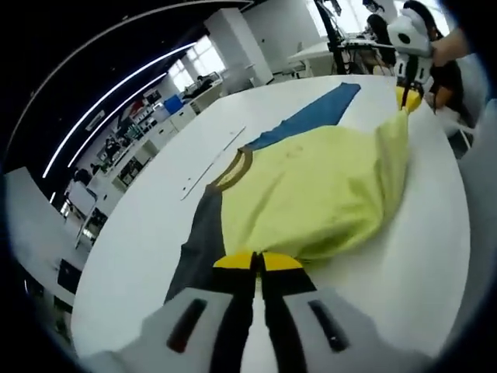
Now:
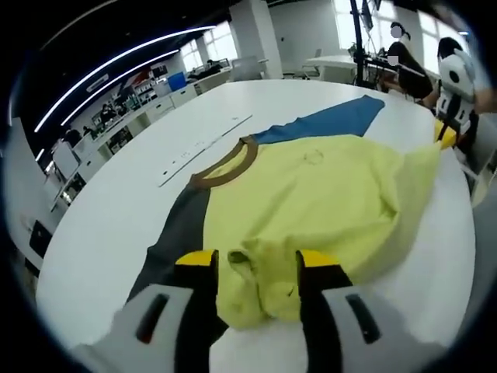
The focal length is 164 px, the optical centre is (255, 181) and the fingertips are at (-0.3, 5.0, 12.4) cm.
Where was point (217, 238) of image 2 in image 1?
[231, 232]
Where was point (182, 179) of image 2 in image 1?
[199, 190]
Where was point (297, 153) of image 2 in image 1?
[282, 152]
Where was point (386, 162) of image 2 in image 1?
[357, 144]
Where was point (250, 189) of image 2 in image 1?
[250, 186]
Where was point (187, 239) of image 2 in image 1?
[211, 234]
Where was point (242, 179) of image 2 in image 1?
[244, 180]
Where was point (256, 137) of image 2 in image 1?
[250, 145]
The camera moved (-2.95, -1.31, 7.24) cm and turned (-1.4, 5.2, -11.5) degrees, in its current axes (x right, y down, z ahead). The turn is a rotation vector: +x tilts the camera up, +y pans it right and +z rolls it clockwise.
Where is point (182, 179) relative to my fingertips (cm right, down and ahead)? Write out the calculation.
Same point in image 1: (199, 190)
Lens distortion: small
With the camera's turn undone = (199, 190) rotated by (1.4, -5.2, 11.5) degrees = (182, 173)
Parallax in y = 173 - 179 = -6 px, too small to triangulate
Estimated depth ≈ 28.3 cm
Right of the camera ≈ -13.6 cm
Down from the camera ≈ -0.4 cm
Offset = (right, down, depth) - fingertips = (-13.6, -0.4, 28.3) - (-0.3, 5.0, 12.4) = (-13.3, -5.4, 15.9) cm
If I closed now, would that point be between the fingertips? no
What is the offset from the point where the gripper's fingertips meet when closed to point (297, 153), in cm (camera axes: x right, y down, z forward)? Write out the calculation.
Same point in image 1: (282, 152)
Lens distortion: small
With the camera's turn undone = (282, 152) rotated by (1.4, -5.2, 11.5) degrees = (273, 153)
Parallax in x = 273 - 297 = -24 px
Pixels from centre = 273 - 255 = 18 px
Depth = (focal length × move right - pixels from centre × move ahead) / parallax = (164 × (-2.95) - 18 × 7.24) / (-24) = (-483.8 - 130.32) / (-24) = -614.12 / (-24) = 25.6 cm
Right of the camera ≈ 6.8 cm
Down from the camera ≈ -4.6 cm
Offset = (right, down, depth) - fingertips = (6.8, -4.6, 25.6) - (-0.3, 5.0, 12.4) = (7.1, -9.6, 13.2) cm
If I closed now, would that point be between the fingertips? no
